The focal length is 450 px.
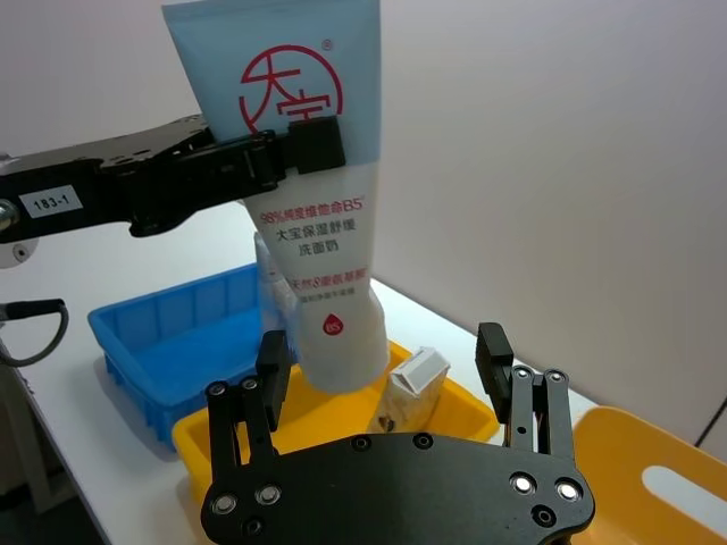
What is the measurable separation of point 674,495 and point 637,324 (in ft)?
0.60

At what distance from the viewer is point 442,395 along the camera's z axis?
45.0 centimetres

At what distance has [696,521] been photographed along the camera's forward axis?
0.37 m

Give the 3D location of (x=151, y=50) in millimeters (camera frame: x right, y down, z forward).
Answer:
(-382, -395, 790)

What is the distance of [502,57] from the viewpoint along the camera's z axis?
1.744ft

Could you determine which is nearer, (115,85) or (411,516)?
(411,516)

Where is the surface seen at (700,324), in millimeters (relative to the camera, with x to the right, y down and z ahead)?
(364, 58, 480)

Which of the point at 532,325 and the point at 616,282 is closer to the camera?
the point at 616,282

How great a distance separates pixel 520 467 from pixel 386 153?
629 millimetres

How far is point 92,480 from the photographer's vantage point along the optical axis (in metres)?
0.38

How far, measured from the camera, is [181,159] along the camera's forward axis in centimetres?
13.0

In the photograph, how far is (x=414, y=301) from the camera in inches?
28.93

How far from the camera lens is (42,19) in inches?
26.85

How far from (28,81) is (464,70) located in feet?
2.23

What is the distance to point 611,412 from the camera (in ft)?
1.26

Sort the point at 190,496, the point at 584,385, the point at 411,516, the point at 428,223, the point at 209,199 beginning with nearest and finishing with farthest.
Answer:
the point at 411,516, the point at 209,199, the point at 190,496, the point at 584,385, the point at 428,223

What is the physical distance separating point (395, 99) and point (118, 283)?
481 millimetres

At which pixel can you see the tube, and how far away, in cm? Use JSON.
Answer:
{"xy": [307, 226], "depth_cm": 15.3}
